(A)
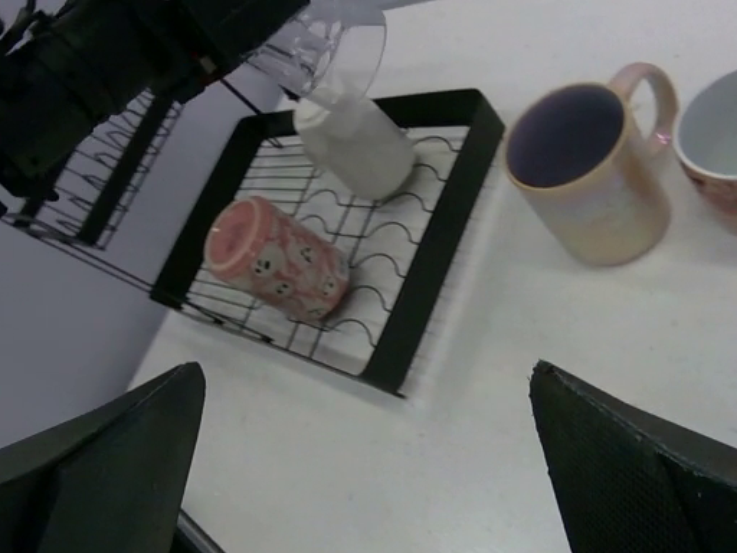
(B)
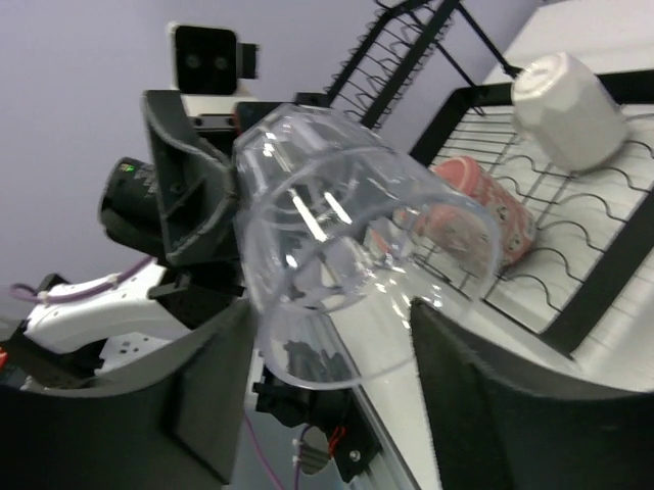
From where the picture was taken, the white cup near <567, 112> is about 15.7 in away.
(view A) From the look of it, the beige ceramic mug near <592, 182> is 13.9 in from the camera.
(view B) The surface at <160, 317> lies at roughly 14.9 in from the camera.
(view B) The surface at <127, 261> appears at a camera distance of 27.9 in.
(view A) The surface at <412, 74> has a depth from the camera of 27.8 in.
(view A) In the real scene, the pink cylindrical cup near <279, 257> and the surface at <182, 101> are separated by 6.8 in, point to point.
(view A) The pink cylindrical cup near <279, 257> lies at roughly 20.0 in from the camera.
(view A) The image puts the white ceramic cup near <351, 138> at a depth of 21.0 in.
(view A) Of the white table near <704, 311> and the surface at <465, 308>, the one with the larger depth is the surface at <465, 308>.
